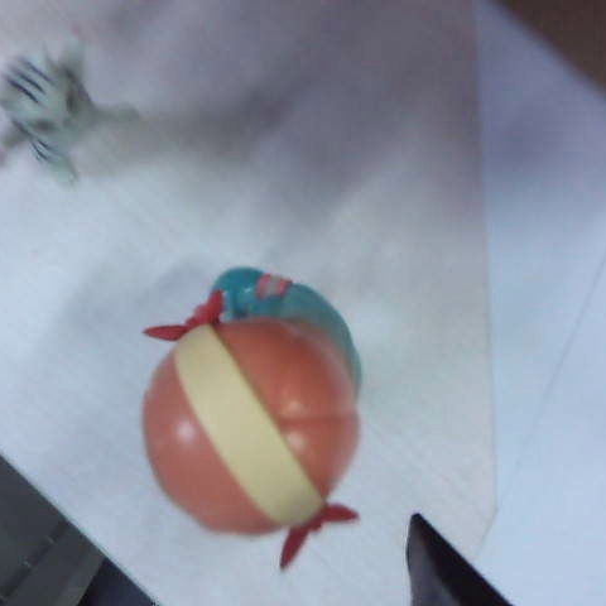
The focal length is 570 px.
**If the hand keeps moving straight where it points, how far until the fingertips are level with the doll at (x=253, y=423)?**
1.0 centimetres

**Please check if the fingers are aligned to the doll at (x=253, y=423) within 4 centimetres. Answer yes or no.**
Yes

